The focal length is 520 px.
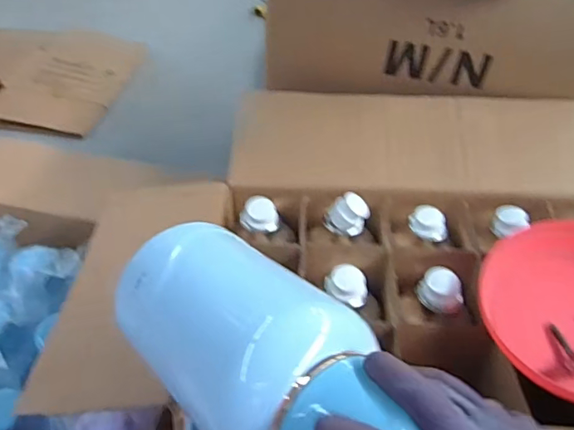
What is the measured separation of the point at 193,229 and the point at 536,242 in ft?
1.457

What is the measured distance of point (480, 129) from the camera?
808 mm

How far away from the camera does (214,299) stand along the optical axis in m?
0.364

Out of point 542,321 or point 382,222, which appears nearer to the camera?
point 542,321

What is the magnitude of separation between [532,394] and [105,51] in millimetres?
1843

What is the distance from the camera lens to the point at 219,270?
37.9 centimetres

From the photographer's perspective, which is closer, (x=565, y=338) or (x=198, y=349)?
(x=198, y=349)

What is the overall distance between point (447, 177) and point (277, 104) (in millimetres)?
301

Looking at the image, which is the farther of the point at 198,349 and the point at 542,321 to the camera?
the point at 542,321

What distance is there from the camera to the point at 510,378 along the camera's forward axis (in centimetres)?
55.2

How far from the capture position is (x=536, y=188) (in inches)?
29.69

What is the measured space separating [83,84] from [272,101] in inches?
47.86

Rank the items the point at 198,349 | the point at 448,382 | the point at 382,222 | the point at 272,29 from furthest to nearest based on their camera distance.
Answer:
the point at 272,29
the point at 382,222
the point at 198,349
the point at 448,382

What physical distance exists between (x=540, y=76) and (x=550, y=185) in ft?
0.605

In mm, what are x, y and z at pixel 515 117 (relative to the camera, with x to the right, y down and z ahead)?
(367, -157, 822)

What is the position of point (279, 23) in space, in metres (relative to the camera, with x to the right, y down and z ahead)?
(-0.011, -0.312, 0.844)

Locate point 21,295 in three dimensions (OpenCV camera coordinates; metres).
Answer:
(-0.446, 0.136, 0.886)

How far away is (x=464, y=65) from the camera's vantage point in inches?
31.92

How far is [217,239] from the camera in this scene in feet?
1.395

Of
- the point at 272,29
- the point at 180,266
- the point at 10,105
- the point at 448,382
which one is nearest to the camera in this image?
the point at 448,382

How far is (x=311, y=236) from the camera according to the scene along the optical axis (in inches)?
29.12

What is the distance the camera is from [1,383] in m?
0.814

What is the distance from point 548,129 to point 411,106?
0.215 meters
